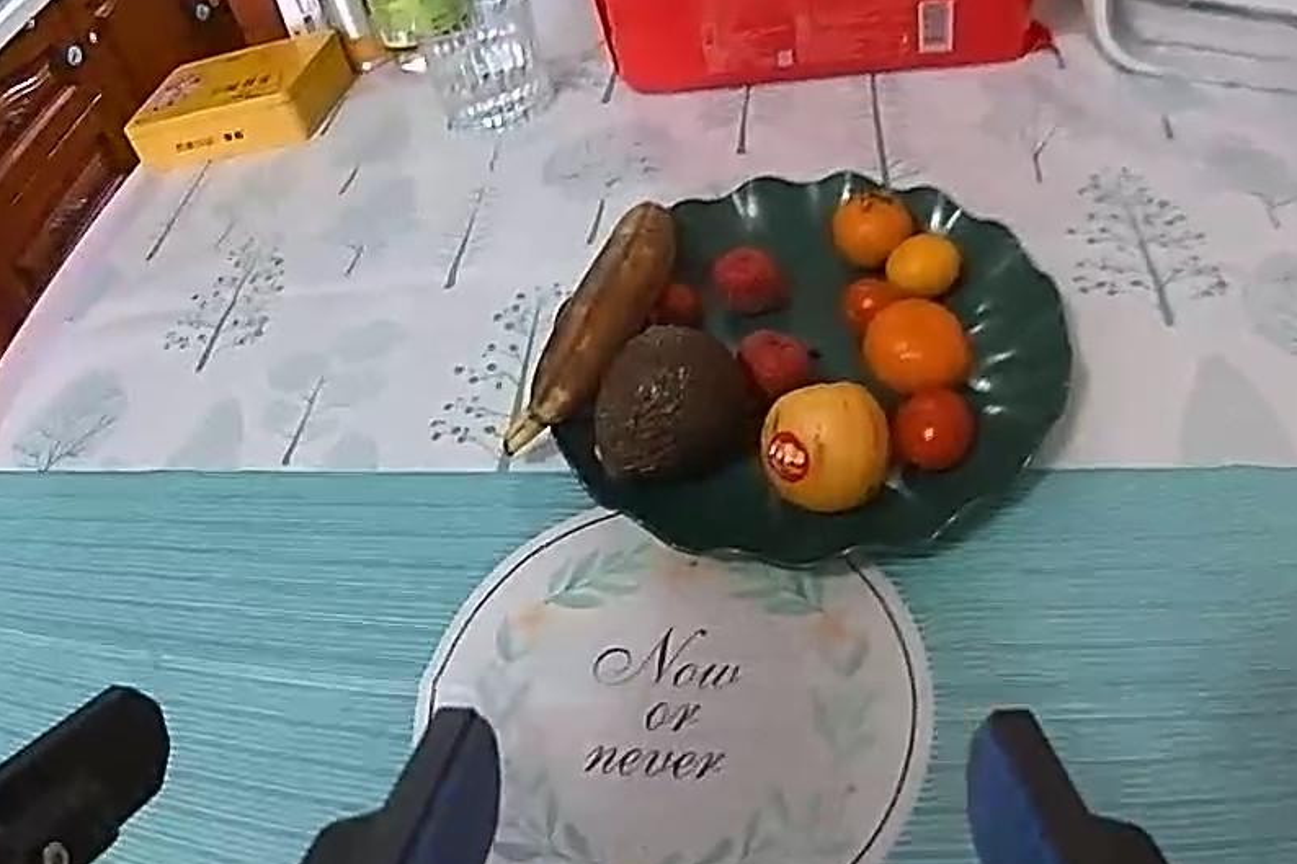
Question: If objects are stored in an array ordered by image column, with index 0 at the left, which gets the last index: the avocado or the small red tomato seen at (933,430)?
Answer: The small red tomato

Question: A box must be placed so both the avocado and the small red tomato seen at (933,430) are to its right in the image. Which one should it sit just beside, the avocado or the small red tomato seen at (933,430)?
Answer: The avocado

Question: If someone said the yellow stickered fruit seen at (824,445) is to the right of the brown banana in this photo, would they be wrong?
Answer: No

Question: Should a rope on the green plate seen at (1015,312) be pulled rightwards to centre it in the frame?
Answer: No

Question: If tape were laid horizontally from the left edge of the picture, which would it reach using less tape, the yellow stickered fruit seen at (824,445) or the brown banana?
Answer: The brown banana

